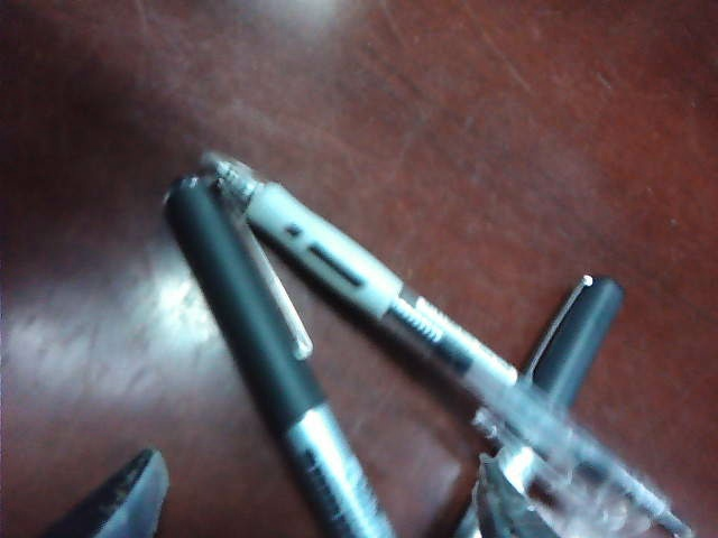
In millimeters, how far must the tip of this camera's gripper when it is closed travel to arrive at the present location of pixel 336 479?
8

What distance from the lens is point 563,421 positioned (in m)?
0.120

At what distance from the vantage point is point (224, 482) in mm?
107

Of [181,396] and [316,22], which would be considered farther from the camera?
[316,22]

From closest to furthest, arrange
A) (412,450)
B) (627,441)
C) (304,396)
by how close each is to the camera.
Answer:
(304,396)
(412,450)
(627,441)

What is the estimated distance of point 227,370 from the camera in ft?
0.371

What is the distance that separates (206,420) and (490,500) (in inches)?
2.35

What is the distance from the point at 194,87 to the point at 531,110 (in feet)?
0.351

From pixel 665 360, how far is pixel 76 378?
164mm

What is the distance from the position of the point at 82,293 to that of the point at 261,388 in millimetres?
42

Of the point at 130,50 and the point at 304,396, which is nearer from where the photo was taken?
the point at 304,396

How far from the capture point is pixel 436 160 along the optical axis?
15.1cm

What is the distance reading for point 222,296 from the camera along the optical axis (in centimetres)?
10.8

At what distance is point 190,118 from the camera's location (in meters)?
0.126

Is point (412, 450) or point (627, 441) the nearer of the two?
point (412, 450)

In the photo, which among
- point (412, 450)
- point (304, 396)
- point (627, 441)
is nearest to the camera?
point (304, 396)

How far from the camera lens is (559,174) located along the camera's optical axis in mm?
168

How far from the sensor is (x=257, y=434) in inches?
4.41

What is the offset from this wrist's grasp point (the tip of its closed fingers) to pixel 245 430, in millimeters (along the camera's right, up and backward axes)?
(-17, 2, -15)

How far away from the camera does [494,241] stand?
0.150 m

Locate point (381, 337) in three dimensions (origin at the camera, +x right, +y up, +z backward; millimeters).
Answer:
(4, -18, -129)

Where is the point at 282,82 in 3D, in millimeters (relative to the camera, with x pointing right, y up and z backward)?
(-23, 50, -139)

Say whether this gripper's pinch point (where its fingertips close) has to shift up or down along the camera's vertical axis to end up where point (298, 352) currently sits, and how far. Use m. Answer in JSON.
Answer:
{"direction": "up", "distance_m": 0.019}

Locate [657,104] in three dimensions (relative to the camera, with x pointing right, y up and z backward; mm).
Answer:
(112, 62, -197)

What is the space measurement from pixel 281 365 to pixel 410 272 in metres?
0.048

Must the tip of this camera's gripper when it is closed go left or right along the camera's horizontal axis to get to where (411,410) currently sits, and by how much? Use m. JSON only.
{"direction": "right", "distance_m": 0.020}
